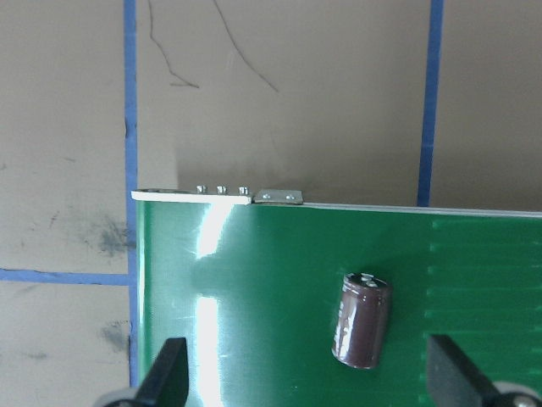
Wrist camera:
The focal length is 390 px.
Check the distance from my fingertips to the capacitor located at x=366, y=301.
~101 mm

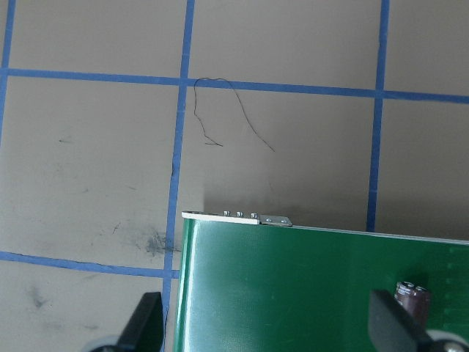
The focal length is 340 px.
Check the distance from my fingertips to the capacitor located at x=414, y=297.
~235 mm

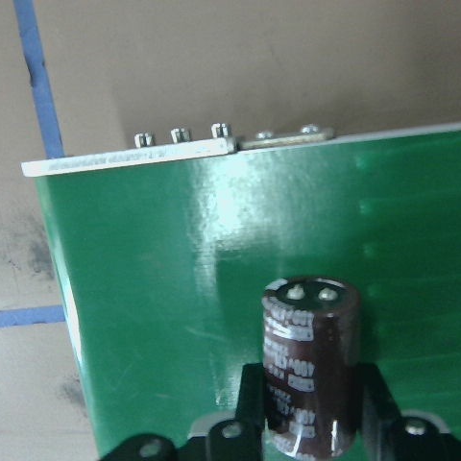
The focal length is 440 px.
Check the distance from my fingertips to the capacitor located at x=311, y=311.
~44 mm

